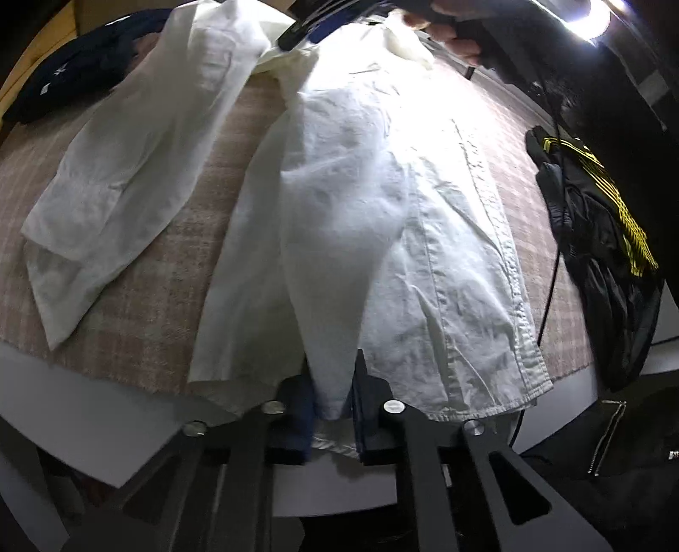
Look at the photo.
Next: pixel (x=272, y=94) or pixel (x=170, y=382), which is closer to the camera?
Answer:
Pixel (x=170, y=382).
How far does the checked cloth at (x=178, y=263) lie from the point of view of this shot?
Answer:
Depth: 0.136 m.
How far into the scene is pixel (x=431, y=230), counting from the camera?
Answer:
0.182 m.
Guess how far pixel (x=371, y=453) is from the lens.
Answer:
Close to 0.063 m.
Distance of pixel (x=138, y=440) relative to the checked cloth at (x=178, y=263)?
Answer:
~0.113 m
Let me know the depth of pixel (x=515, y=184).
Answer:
I'd say 0.271 m.
